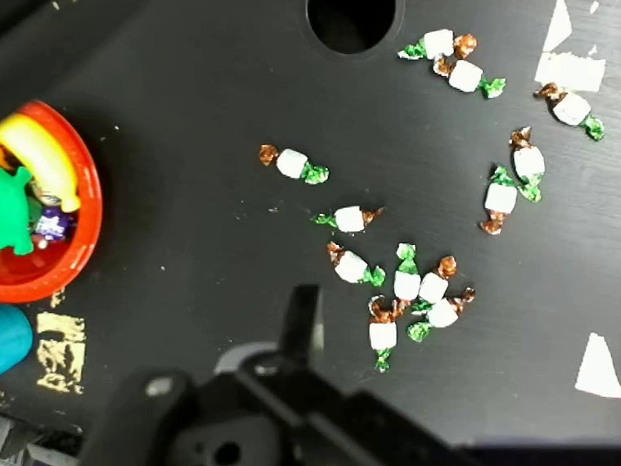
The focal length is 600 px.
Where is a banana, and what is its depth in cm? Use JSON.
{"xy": [28, 141], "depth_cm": 48.2}
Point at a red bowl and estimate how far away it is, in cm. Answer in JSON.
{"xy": [6, 278], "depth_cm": 51.5}
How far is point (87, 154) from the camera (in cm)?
49.5
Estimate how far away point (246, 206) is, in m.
0.523
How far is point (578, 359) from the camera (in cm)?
50.4
